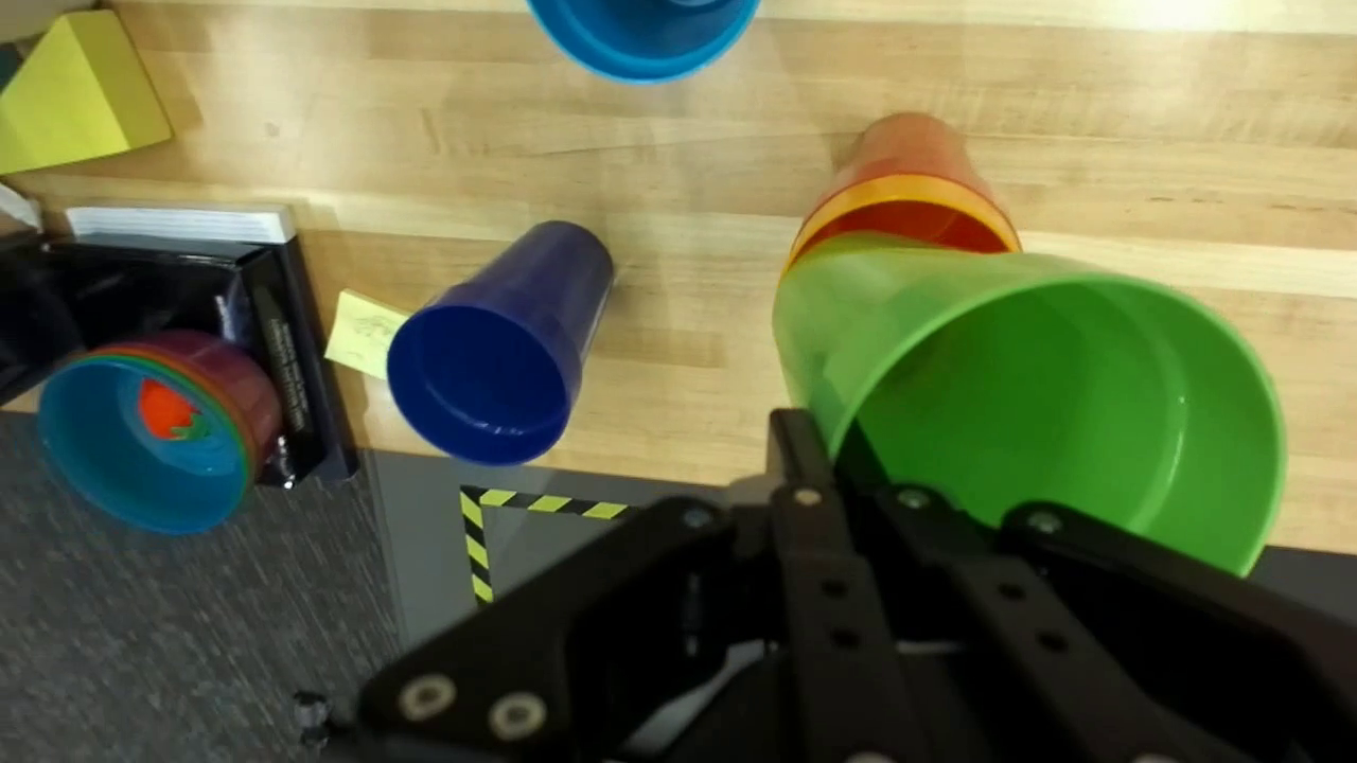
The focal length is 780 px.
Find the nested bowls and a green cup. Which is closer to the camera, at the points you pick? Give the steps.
Nested bowls: at (248, 382), depth: about 47.0 cm
Green cup: at (1071, 392), depth: about 21.0 cm
Comparison: 21.0 < 47.0
Closer: green cup
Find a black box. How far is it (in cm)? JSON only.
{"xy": [159, 287], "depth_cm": 47.6}
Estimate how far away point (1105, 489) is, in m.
0.19
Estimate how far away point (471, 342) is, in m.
0.42
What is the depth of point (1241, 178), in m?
0.41
